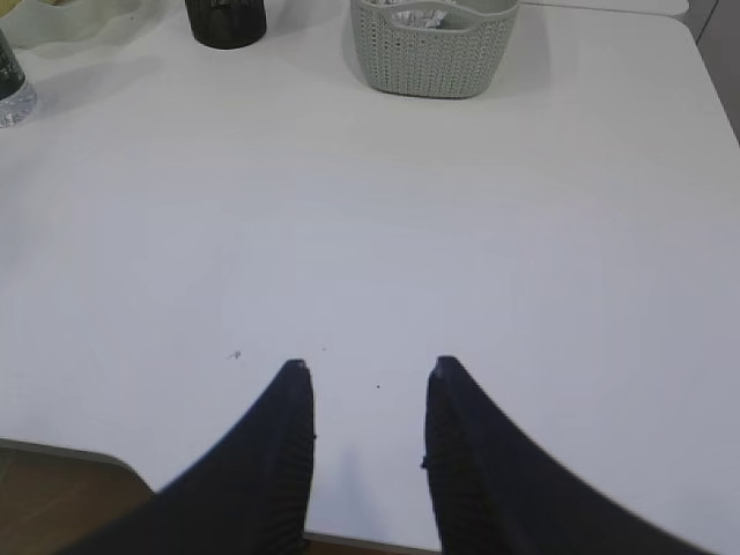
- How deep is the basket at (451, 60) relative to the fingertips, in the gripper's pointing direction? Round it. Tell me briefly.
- Roughly 43 cm ahead of the tips.
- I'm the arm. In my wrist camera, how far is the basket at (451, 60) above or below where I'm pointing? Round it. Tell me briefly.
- Around 2 cm up, I think.
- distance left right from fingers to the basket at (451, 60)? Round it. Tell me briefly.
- Estimate: 8 cm right.
